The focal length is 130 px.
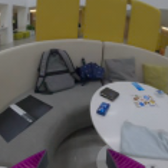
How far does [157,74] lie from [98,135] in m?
1.112

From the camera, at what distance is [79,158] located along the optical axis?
42.33 inches

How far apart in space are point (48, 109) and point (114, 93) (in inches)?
21.69

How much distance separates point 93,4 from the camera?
1374 mm

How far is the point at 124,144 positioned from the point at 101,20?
4.867 feet

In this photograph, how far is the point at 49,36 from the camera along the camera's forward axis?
1504 millimetres

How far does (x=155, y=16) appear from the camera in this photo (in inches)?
57.85

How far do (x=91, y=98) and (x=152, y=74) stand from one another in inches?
36.99

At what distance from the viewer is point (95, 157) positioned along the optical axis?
1.105 m

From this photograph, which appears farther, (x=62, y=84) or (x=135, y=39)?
(x=135, y=39)

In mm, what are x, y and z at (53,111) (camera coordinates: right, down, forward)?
(-250, 222, 1006)

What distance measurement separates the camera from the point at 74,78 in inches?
54.40

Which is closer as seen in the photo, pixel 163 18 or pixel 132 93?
pixel 132 93

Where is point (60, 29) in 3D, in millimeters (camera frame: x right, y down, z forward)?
(-279, -707, 1482)

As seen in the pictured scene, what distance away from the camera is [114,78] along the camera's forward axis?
152.1cm

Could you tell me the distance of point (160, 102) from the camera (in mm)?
851

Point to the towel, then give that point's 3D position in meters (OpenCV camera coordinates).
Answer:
(151,141), at (0.349, 0.274, 0.520)

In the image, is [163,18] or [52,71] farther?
[163,18]

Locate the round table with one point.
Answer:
(111, 119)
